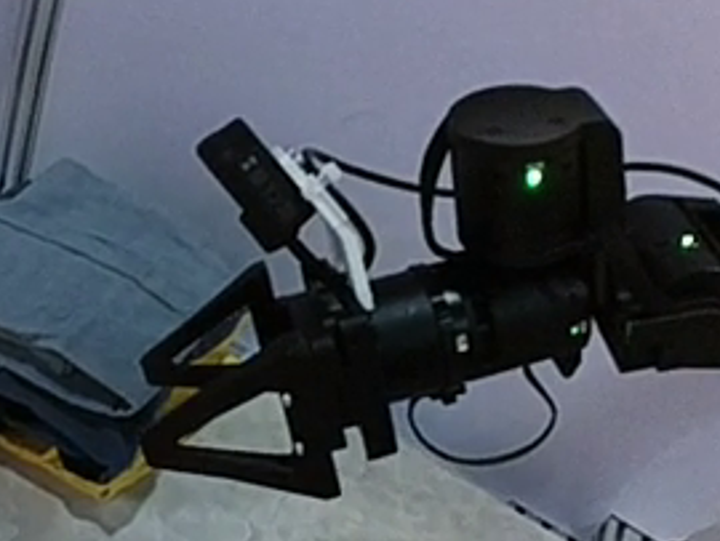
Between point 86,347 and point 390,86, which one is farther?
point 390,86

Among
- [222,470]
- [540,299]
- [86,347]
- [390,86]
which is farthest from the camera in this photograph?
[390,86]

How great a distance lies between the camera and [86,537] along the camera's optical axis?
1.998ft

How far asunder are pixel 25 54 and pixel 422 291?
0.66 metres

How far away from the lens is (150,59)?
0.86m

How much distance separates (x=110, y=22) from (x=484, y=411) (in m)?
0.53

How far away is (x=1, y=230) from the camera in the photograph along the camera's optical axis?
669mm

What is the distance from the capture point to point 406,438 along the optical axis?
86.2 centimetres

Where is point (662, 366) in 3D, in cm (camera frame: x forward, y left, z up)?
(39.6, -13.8, -4.1)

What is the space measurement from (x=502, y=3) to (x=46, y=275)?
424mm

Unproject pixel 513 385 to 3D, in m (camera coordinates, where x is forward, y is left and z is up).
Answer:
(0.847, -0.146, -0.106)

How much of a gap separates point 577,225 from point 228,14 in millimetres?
531

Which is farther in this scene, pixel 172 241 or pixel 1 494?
pixel 172 241

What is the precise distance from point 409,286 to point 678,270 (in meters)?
0.12

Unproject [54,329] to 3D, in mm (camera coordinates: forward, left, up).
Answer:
(593, 208, -38)

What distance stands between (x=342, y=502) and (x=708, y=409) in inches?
13.79

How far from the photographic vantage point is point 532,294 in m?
0.40

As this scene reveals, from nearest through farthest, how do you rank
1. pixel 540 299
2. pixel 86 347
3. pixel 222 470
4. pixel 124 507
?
pixel 222 470 → pixel 540 299 → pixel 86 347 → pixel 124 507

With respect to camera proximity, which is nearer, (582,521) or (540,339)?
(540,339)

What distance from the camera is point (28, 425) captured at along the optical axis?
59.3 centimetres

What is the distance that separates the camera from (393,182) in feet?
2.67

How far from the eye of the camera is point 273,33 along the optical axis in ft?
2.65

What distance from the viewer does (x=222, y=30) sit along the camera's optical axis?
2.708 ft
